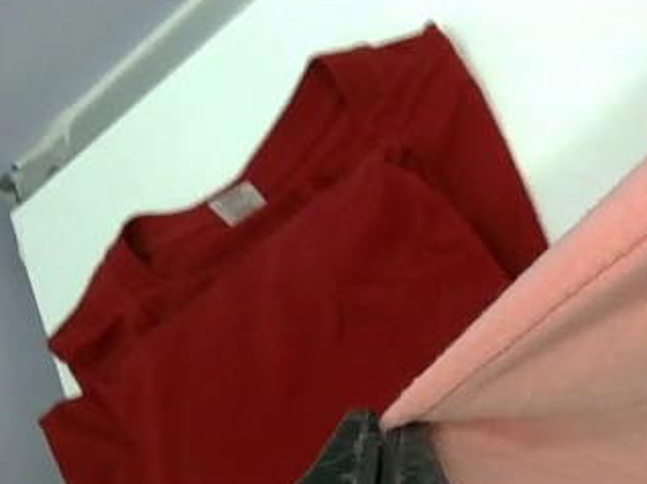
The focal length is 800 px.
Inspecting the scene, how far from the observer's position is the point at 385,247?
14.13 inches

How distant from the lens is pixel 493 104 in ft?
1.260

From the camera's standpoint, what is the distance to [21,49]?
0.518 meters

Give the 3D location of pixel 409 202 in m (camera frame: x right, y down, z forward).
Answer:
(0.038, -0.017, 0.352)

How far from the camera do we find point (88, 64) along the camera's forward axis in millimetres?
545

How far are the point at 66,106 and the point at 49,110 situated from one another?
1.1cm

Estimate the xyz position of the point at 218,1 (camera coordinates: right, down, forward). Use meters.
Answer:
(-0.061, -0.144, 0.512)

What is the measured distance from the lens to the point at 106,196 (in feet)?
1.693

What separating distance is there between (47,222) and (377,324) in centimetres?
27.3

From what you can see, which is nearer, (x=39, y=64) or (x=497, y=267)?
(x=497, y=267)

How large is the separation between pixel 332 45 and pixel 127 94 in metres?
0.161

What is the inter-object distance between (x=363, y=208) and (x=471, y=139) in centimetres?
6.3

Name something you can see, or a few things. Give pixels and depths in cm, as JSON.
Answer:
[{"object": "neck label", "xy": [237, 204], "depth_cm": 43.5}, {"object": "dark red t-shirt", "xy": [275, 332], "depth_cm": 39.1}]

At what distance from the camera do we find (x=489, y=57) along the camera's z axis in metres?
0.391

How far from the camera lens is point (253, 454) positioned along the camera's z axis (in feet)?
1.267

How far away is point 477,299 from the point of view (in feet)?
1.110

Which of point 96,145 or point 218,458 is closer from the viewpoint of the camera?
point 218,458

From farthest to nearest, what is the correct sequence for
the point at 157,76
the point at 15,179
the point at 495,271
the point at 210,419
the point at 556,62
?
the point at 15,179 > the point at 157,76 > the point at 210,419 > the point at 556,62 > the point at 495,271
